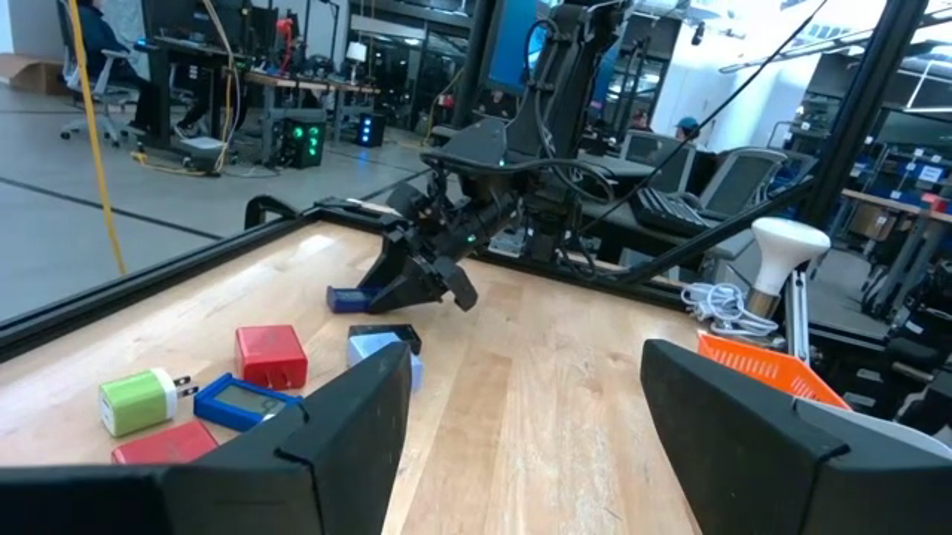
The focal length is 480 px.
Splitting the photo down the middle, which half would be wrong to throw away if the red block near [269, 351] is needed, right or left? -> Left.
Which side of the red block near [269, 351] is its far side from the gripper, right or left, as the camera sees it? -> Left.
